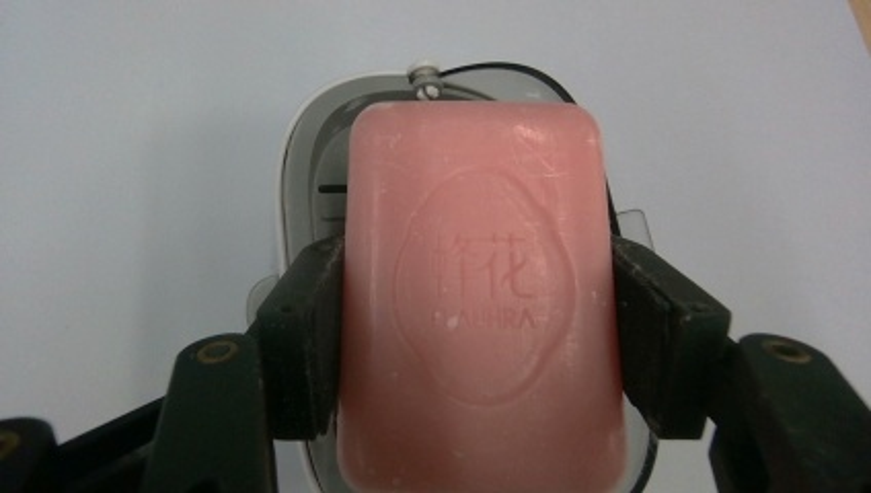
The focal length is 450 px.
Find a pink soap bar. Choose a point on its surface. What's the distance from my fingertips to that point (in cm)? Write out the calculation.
Where the fingertips would meet: at (470, 272), depth ≈ 11.2 cm
Pink soap bar: at (481, 395), depth ≈ 7.3 cm
Ahead = object depth - fingertip depth = 7.3 - 11.2 = -3.9 cm
Right of the fingertips ≈ -0.1 cm
Down from the fingertips ≈ 1.8 cm
Total distance = sqrt(ahead^2 + right^2 + down^2) = sqrt((-3.9)^2 + (-0.1)^2 + 1.8^2) = 4.3 cm
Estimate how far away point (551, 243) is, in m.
0.078
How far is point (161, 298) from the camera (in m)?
0.152
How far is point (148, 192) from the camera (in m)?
0.161
